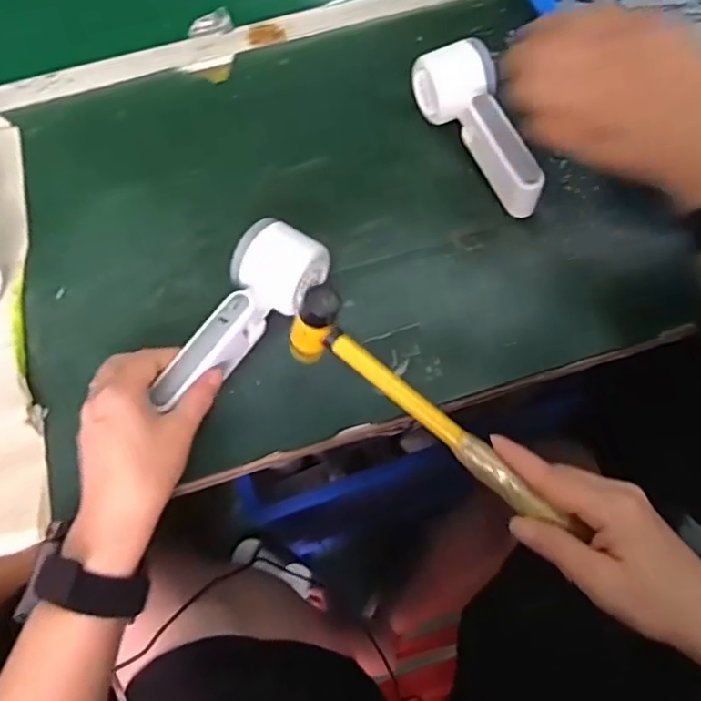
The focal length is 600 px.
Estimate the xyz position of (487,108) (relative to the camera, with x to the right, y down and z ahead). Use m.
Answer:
(0.112, -0.197, 0.494)

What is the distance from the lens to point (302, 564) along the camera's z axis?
1027mm

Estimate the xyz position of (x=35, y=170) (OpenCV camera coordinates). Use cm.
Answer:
(-28.6, -16.3, 54.9)

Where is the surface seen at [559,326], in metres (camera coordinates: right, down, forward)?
(0.163, -0.019, 0.472)

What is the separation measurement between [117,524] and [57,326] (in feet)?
0.665

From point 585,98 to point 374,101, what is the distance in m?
0.204

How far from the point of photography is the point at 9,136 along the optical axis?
565mm

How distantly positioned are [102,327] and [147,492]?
0.178 meters

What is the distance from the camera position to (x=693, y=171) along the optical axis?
378 millimetres

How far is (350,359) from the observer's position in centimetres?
37.7

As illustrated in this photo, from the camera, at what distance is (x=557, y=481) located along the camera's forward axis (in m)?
0.342

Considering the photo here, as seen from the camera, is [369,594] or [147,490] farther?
[369,594]

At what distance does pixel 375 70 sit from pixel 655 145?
0.299 meters

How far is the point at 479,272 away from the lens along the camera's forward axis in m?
0.488

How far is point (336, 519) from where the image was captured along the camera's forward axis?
1040 mm

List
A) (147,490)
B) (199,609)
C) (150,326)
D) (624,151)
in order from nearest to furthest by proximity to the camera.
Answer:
(147,490) < (624,151) < (150,326) < (199,609)

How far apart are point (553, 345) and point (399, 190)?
18.4cm

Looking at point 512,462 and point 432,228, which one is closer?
point 512,462

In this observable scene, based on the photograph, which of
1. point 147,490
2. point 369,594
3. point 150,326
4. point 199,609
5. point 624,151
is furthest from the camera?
point 369,594

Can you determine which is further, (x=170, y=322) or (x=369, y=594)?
(x=369, y=594)

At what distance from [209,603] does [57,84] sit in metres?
0.532

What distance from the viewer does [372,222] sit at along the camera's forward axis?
1.685 ft

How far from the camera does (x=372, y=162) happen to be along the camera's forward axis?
1.739 ft
